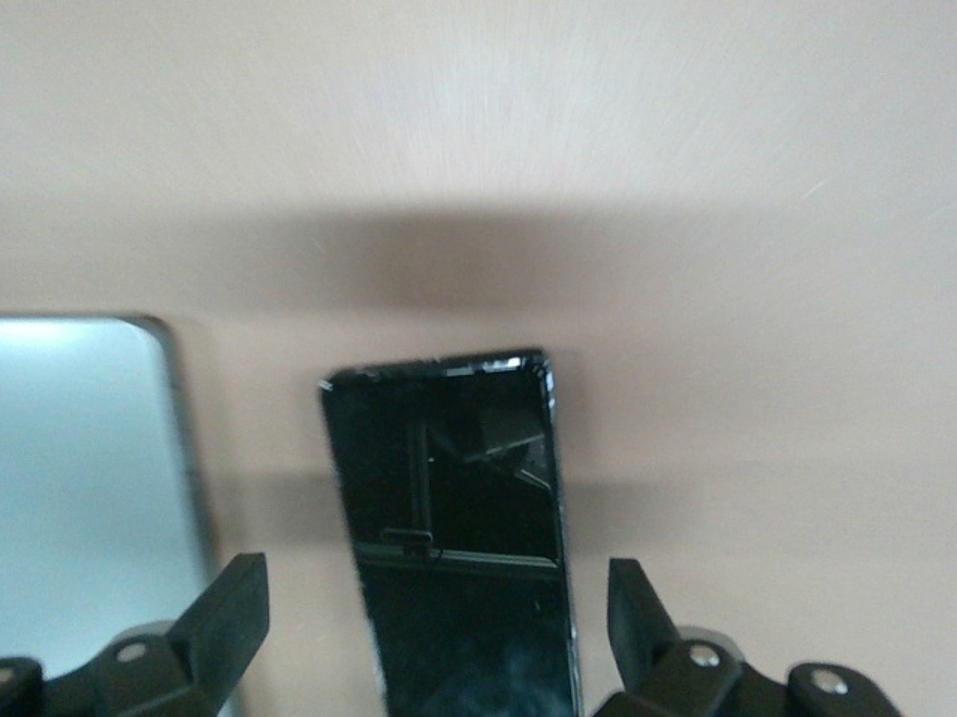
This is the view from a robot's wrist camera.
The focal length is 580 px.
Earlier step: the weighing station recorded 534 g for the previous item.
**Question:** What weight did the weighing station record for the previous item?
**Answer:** 534 g

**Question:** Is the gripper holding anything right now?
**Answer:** No, its two jaws are open and don't appear to be gripping anything.

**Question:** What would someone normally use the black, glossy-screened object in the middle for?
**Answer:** It looks like a smartphone, which is normally used for calls, messages and apps.

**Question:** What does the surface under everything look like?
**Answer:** It is a plain, smooth, pale beige or greyish surface with soft shadows across it.

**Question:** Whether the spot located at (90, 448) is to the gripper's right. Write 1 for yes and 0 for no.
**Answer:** 0

